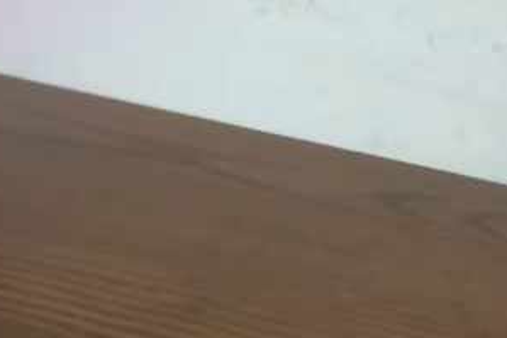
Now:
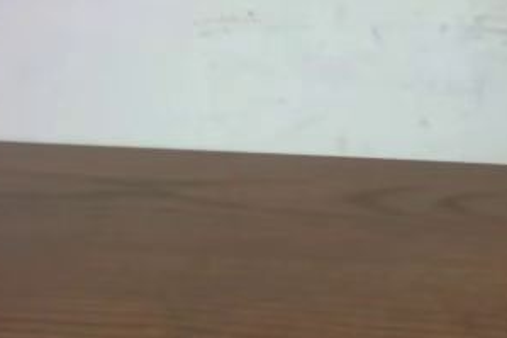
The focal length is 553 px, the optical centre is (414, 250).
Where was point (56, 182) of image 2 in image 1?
[91, 133]
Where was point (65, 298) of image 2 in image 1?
[87, 249]
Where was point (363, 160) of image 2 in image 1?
[394, 162]
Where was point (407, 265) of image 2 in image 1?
[426, 274]
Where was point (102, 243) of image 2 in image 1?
[129, 201]
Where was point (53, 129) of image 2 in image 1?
[94, 80]
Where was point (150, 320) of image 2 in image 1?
[168, 285]
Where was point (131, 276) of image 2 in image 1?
[154, 238]
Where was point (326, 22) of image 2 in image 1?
[382, 22]
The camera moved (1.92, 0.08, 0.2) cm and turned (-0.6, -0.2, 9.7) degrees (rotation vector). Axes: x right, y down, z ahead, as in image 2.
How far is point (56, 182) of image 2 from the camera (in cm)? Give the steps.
Match in image 1: (91, 133)
Lens distortion: small
Without the rotation = (91, 133) rotated by (0.6, 0.2, -9.7) degrees = (77, 183)
Shift in x = 77 - 56 = 21 px
Pixels from centre = 77 - 414 = -337 px
Depth = (focal length × move right - pixels from centre × move ahead) / shift = (553 × 1.92 - (-337) × 0.2) / 21 = (1061.76 - (-67.4)) / 21 = 1129.16 / 21 = 53.8 cm
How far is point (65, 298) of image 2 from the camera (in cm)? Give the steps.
Match in image 1: (87, 249)
Lens distortion: small
Without the rotation = (87, 249) rotated by (0.6, 0.2, -9.7) degrees = (94, 298)
Shift in x = 94 - 65 = 29 px
Pixels from centre = 94 - 414 = -320 px
Depth = (focal length × move right - pixels from centre × move ahead) / shift = (553 × 1.92 - (-320) × 0.2) / 29 = (1061.76 - (-64)) / 29 = 1125.76 / 29 = 38.8 cm
